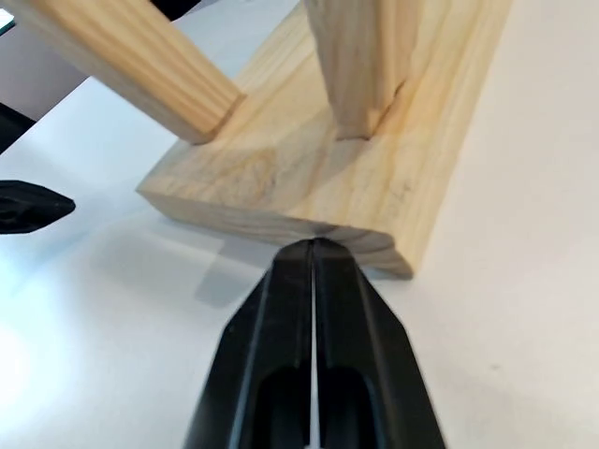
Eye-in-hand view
Q: The surface at <196, 233> or the surface at <562, 279>, farther from camera?
[a] the surface at <562, 279>
[b] the surface at <196, 233>
A: b
Q: The surface at <384, 111> or the surface at <518, 393>, farther from camera?
[a] the surface at <518, 393>
[b] the surface at <384, 111>
A: b
Q: The surface at <503, 365> or the surface at <457, 174>, farther from camera?
[a] the surface at <457, 174>
[b] the surface at <503, 365>
A: a
